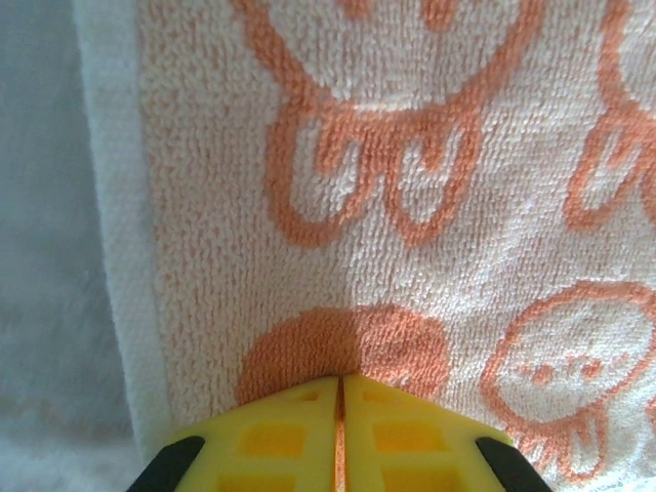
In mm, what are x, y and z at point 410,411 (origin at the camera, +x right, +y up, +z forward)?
(14, -30, 72)

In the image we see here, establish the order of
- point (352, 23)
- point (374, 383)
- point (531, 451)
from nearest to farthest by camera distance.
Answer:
point (352, 23), point (374, 383), point (531, 451)

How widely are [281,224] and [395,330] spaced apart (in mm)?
34

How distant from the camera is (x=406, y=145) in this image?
0.238 ft

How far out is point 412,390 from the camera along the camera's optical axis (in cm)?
9.3

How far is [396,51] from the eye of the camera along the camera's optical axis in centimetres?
6.6

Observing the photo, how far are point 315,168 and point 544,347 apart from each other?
0.238 ft

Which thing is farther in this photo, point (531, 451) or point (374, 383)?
point (531, 451)

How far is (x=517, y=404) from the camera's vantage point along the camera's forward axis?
10.2cm

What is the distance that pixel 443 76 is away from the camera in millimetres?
70

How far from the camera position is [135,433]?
8.4 centimetres

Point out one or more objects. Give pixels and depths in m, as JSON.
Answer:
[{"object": "towel", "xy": [410, 133], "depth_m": 0.072}]

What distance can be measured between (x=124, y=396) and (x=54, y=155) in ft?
0.160

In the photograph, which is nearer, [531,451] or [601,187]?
[601,187]

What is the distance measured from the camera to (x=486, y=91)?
2.84 inches

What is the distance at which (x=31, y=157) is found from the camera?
60 millimetres

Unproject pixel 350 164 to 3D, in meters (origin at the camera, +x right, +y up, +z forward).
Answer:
(0.003, 0.015, 0.071)
